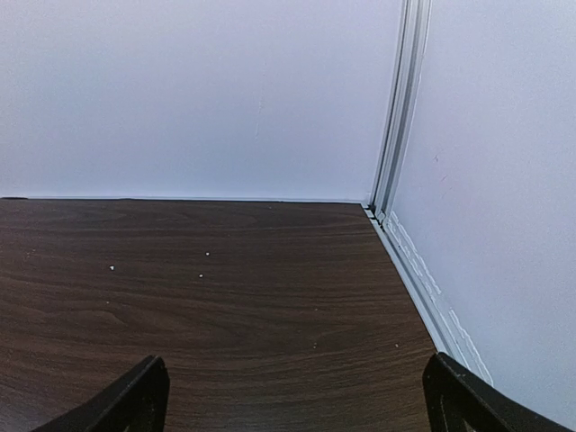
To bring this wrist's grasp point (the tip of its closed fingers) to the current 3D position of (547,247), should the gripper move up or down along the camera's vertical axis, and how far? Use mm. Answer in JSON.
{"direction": "up", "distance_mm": 27}

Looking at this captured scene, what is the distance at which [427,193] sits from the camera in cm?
38.1

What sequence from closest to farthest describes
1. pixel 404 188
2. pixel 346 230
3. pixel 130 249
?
pixel 130 249 → pixel 346 230 → pixel 404 188

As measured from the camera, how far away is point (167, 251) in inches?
13.26

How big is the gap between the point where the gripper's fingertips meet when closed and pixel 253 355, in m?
0.16

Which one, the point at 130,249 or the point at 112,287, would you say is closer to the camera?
the point at 112,287

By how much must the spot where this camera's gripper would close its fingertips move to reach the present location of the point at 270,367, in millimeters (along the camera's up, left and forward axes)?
(-68, 19, 131)

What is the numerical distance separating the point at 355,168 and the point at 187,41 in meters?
0.32

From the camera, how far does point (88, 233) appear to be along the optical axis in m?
0.35

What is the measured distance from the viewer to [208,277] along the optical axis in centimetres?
30.8

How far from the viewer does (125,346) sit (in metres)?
0.22

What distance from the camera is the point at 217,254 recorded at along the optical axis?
343 millimetres

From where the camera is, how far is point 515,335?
0.684 feet

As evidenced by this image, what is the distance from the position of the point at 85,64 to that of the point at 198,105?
19.7cm

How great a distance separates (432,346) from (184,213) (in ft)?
1.15

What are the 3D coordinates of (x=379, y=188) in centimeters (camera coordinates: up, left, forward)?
(4.2, -14.2, 48.5)

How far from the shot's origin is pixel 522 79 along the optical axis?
20.1cm

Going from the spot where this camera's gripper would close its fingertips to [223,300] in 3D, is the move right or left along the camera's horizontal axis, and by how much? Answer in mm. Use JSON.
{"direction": "left", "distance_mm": 68}

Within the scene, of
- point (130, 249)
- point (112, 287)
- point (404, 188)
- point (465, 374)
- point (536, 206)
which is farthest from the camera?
point (404, 188)

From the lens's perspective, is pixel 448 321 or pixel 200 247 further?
pixel 200 247

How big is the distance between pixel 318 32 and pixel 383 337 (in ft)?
1.26

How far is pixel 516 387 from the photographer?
191mm

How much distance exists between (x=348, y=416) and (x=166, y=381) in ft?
0.52

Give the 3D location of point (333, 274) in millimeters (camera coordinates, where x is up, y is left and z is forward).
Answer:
(-67, -45, 330)

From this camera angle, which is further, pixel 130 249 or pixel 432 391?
pixel 130 249

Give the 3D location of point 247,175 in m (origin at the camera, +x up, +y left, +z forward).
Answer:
(0.060, 0.069, 0.462)

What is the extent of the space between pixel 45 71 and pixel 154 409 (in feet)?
1.71
